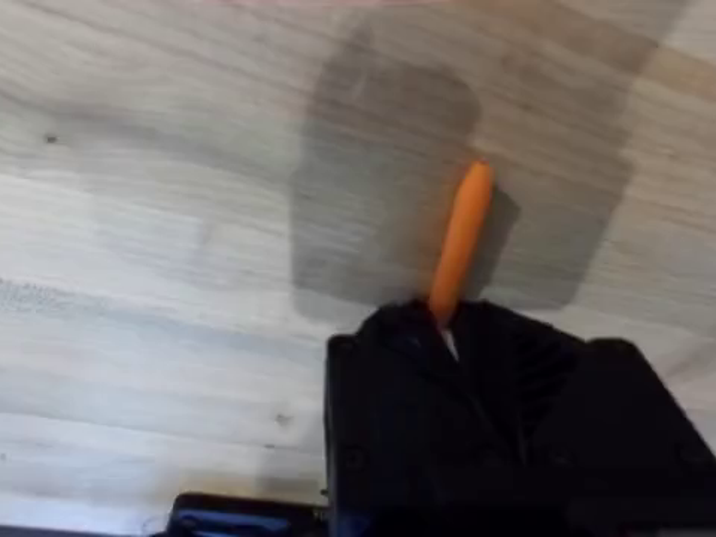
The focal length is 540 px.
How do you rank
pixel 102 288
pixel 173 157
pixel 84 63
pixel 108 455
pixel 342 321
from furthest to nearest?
pixel 108 455 → pixel 342 321 → pixel 102 288 → pixel 173 157 → pixel 84 63

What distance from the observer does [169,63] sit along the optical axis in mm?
137

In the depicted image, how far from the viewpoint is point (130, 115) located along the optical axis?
0.14 metres

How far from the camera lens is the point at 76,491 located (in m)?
0.29

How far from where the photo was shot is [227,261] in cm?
18.5

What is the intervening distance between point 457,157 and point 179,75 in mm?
82

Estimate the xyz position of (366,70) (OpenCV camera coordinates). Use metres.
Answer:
(0.002, -0.052, 0.143)

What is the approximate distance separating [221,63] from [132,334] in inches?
4.63

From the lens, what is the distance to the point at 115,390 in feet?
0.76

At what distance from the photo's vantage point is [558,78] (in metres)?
0.15

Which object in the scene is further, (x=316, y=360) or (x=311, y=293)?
(x=316, y=360)

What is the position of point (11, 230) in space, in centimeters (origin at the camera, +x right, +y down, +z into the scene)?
(-11.2, -1.2, 16.8)

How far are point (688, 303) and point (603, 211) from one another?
6.8 centimetres

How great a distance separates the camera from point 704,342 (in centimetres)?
23.8

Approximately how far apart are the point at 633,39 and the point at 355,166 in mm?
78

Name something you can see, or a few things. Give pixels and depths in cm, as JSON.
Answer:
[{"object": "orange barrel", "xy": [460, 243], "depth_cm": 18.0}]

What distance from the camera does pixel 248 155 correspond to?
0.517 ft

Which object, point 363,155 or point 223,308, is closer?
point 363,155
